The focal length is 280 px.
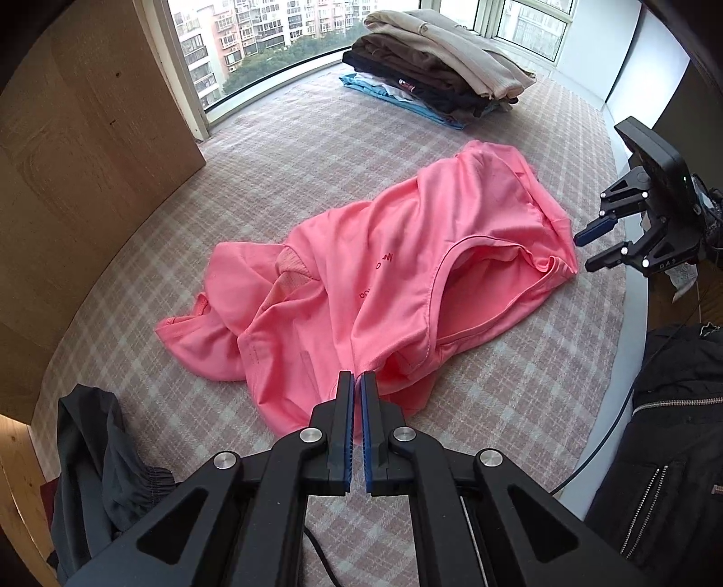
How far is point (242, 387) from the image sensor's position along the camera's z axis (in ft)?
0.662

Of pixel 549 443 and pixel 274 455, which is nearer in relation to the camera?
pixel 274 455

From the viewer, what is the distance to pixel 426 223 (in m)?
0.197

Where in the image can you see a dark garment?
[99, 460]

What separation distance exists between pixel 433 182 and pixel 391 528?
28.9 centimetres

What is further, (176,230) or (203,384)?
(176,230)

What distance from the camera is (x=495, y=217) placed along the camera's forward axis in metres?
0.223

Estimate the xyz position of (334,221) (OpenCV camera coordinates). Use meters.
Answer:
(-0.018, -0.063, 0.205)

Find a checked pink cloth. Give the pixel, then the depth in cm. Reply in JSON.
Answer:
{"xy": [280, 149], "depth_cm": 31.9}

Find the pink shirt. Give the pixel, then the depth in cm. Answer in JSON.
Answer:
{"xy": [406, 270], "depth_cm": 18.3}

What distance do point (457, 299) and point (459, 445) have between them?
0.119 m

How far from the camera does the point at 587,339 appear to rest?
0.217 metres

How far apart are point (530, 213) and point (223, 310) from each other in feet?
1.011

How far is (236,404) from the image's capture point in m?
0.197

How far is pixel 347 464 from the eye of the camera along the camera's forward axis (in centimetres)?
7.0

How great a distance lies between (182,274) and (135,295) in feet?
0.224

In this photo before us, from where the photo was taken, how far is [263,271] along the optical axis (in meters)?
0.213

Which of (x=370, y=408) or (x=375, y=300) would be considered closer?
(x=370, y=408)

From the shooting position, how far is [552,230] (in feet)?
0.795

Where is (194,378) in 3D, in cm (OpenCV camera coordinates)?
(-14.1, 6.4, 20.4)
